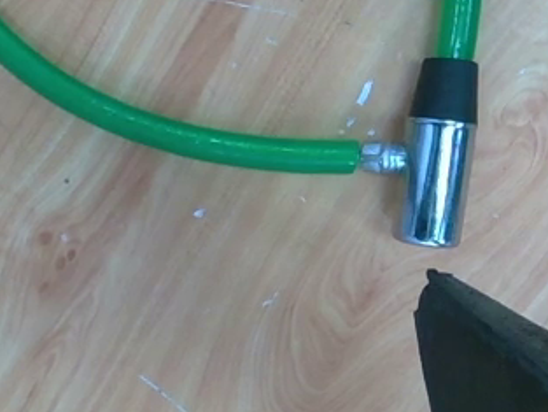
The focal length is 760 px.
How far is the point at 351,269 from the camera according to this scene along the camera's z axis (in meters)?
0.27

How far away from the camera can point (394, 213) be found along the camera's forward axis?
26.3 cm

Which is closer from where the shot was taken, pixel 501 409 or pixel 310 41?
pixel 501 409

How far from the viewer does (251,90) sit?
258mm

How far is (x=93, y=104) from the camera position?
254mm

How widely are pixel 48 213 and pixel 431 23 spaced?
0.15 m

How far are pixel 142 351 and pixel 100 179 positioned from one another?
2.61 inches

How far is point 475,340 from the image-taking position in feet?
0.40

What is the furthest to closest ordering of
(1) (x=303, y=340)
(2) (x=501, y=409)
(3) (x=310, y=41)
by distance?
(1) (x=303, y=340) → (3) (x=310, y=41) → (2) (x=501, y=409)

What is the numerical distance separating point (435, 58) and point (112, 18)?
10.8 centimetres

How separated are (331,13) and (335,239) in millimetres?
77

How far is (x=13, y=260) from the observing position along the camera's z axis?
0.908 ft

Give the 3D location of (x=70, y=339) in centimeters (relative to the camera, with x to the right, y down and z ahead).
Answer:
(-7.7, 5.0, 28.2)

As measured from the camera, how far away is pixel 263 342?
10.88 inches

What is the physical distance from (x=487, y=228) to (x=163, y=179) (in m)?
0.11

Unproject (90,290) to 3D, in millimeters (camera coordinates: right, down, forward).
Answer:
(-69, 31, 277)

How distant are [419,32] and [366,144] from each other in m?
0.04

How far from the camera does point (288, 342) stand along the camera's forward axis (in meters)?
0.28

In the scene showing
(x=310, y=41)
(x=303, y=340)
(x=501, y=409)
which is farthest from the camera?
(x=303, y=340)

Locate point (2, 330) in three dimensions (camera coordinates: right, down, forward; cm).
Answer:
(-10.4, 4.8, 28.3)

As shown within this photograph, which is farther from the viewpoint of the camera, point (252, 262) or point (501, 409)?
point (252, 262)

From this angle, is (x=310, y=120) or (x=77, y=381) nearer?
(x=310, y=120)

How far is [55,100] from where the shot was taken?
0.26 m
